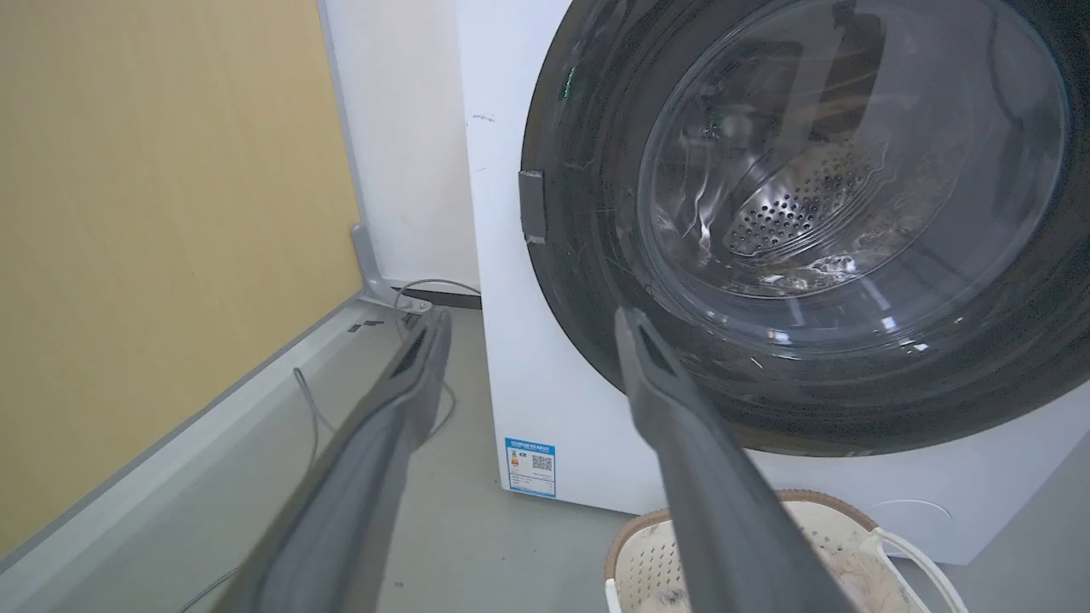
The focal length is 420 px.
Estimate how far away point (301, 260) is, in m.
0.88
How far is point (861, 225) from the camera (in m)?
0.38
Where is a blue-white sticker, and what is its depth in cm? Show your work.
Location: (531, 458)
Opposite edges: (507, 467), (554, 467)
Apparent size = 554 - 507 = 47 px
True size ~ 6.7 cm
Distance from the camera = focal length * true size / apparent size = 420 * 6.7 / 47 = 59.9 cm
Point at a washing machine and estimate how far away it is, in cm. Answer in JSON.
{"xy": [785, 171], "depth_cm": 36.8}
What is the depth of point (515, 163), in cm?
36.6
